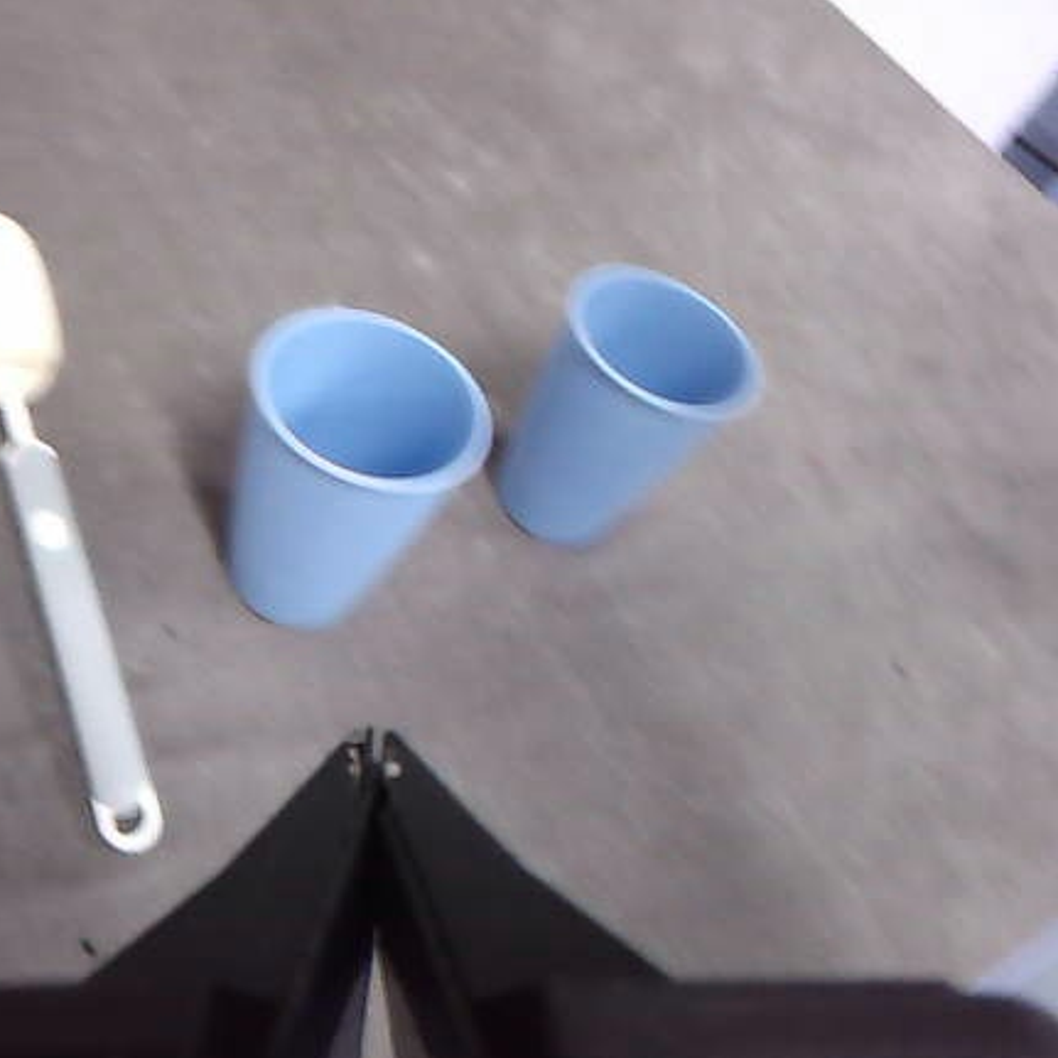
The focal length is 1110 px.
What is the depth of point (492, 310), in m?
0.605
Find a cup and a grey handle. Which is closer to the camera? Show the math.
Cup: pixel (366, 423), depth ≈ 43.4 cm
Grey handle: pixel (126, 813), depth ≈ 37.5 cm
Depths: 37.5 < 43.4
Closer to the camera: grey handle
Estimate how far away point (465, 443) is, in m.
0.387
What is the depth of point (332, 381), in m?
0.418
